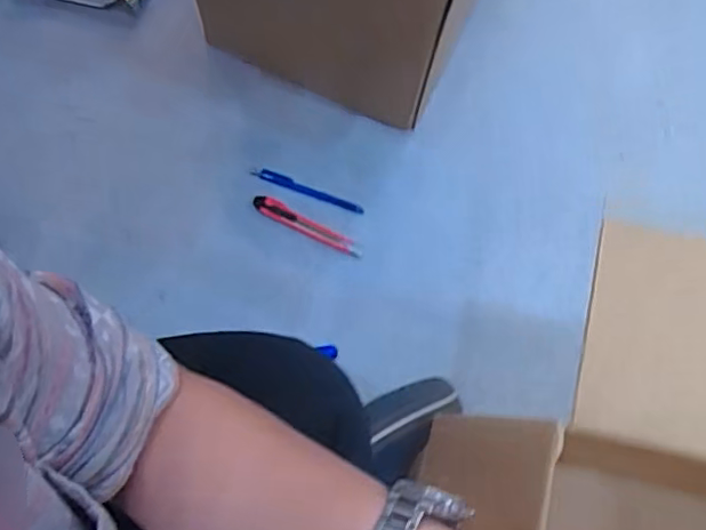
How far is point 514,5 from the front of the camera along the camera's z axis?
813 mm

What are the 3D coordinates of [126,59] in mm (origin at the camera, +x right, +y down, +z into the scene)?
(-283, -256, 799)

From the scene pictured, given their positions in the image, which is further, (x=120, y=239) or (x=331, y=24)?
(x=120, y=239)

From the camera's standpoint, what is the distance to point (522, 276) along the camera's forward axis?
71.7cm

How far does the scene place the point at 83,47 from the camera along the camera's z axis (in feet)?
2.619

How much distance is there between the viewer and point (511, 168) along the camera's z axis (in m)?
0.768

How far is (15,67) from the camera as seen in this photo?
31.23 inches

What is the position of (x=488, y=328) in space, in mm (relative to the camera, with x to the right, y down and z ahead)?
(147, 69, 697)

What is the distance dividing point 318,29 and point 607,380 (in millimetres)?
433

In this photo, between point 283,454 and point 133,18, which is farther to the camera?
point 133,18

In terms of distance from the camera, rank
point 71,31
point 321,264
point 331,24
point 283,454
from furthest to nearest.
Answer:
point 71,31, point 321,264, point 331,24, point 283,454

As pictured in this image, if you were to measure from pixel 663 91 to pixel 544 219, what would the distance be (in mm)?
258

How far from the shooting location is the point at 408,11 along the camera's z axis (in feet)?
1.876

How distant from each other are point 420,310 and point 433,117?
246mm

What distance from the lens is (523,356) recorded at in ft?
2.228

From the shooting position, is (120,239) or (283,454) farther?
(120,239)

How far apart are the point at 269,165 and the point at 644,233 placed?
447 mm

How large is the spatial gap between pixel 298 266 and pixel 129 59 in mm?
344

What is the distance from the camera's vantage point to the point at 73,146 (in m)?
0.776

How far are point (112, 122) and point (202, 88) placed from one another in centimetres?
11.8

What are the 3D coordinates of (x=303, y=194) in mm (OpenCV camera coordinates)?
(-58, -82, 748)

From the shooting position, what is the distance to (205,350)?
0.521 m

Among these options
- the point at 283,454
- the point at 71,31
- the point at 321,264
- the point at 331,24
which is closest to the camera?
the point at 283,454
